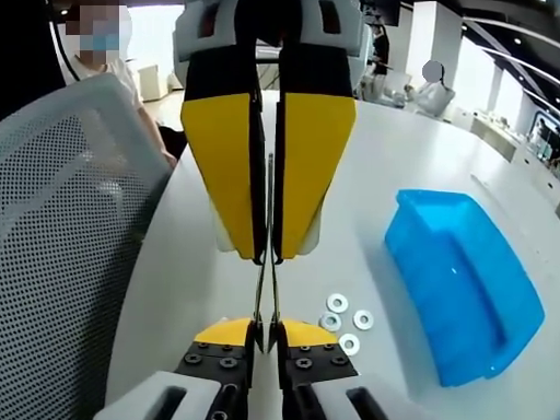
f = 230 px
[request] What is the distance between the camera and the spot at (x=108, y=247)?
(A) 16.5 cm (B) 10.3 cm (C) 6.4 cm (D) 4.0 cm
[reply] A
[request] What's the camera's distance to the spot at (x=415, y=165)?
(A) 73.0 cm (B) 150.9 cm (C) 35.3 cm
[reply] C
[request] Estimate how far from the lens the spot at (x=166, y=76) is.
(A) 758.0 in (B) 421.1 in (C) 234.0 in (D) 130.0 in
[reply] D
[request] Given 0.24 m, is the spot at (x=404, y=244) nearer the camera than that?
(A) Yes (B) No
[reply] A
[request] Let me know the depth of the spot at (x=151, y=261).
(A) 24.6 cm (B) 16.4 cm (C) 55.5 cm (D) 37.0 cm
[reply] B
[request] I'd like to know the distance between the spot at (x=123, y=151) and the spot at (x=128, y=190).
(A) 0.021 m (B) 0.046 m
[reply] B
